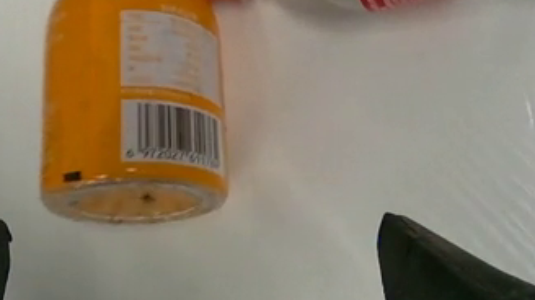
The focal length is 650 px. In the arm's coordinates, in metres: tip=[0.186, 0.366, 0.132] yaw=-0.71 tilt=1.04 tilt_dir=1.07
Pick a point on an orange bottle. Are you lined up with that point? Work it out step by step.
Orange bottle: at (134, 145)
Going straight down, the gripper lands at: (294, 233)
Error right in the image ≈ -0.030 m
Error up in the image ≈ 0.026 m
Image right, in the arm's axes = (cos(yaw), sin(yaw)) = (cos(-0.71), sin(-0.71)) = (0.758, -0.652)
Image up, in the arm's axes = (-sin(yaw), cos(yaw)) = (0.652, 0.758)
Move = error right · image right + error up · image up = -0.030 · (0.758, -0.652) + 0.026 · (0.652, 0.758) = (-0.006, 0.039) m
Goal = tip + move = (0.186, 0.366) + (-0.006, 0.039) = (0.180, 0.405) m
Distance to move = √((-0.006)² + 0.039²) = 0.039 m
Lined up (within 0.02 m)? 0.039 ≥ 0.02, so no
